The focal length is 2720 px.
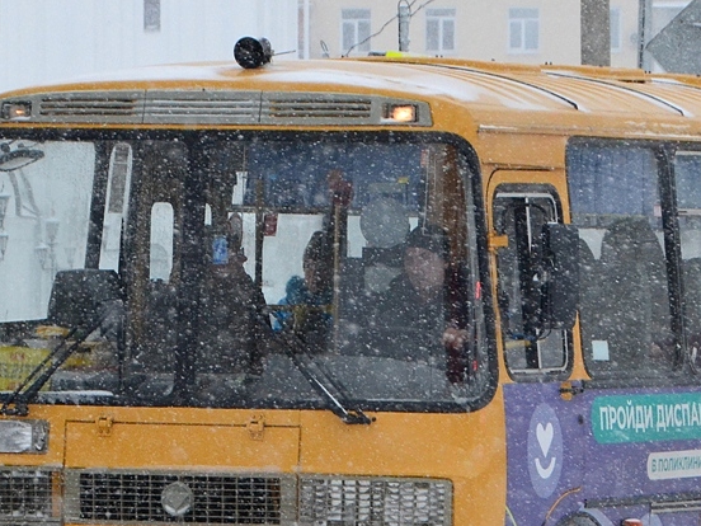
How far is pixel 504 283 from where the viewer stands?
1026 centimetres

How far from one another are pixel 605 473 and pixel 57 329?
7.70 ft

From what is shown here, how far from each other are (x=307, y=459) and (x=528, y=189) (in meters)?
1.46

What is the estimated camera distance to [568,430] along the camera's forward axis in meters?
10.7

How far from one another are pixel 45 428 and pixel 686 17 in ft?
37.6

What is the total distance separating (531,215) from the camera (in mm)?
10582

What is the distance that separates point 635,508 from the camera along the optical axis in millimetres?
11296

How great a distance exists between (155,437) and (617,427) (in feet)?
6.97

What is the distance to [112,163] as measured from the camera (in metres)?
10.5

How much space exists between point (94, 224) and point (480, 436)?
1.71m

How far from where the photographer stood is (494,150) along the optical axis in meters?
10.3

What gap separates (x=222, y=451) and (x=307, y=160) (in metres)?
1.15

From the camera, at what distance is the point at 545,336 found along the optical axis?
10339mm

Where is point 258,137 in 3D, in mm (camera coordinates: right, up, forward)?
(-346, 470, 10284)

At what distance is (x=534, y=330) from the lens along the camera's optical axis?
1021 centimetres

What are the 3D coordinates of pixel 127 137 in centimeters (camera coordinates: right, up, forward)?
(-85, 48, 1046)

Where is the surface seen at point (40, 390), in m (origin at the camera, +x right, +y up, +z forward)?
(-1.16, -0.48, 10.23)

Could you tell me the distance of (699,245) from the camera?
11932 millimetres
